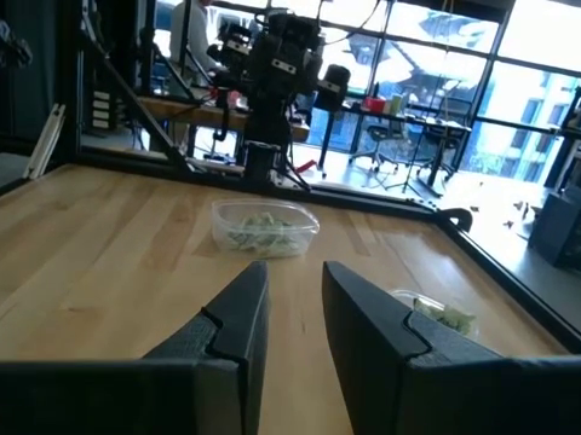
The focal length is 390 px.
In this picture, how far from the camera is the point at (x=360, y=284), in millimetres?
92 millimetres, roughly.
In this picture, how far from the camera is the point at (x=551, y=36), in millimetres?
4492 millimetres, roughly.
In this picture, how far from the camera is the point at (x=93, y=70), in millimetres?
678 millimetres, roughly.
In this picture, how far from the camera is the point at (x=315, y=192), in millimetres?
777 millimetres, roughly.
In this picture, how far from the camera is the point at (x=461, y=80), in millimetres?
4606 millimetres, roughly.
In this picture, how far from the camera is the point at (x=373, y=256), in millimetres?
587 millimetres, roughly.
